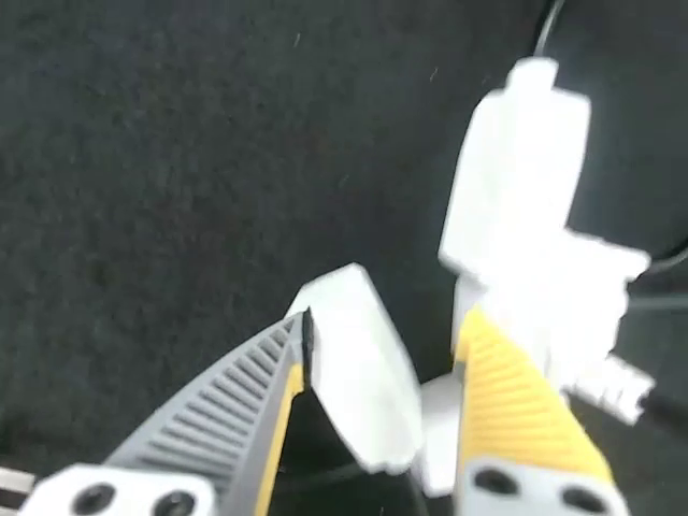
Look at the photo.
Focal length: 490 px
point 375,49 vs point 515,376 farther: point 375,49
point 184,201 distance to camera: 13.1 centimeters
point 349,48 depth (from camera): 13.4 centimeters
point 191,397 compared to point 242,31, nearer: point 191,397
depth to point 669,354: 19.1 centimeters
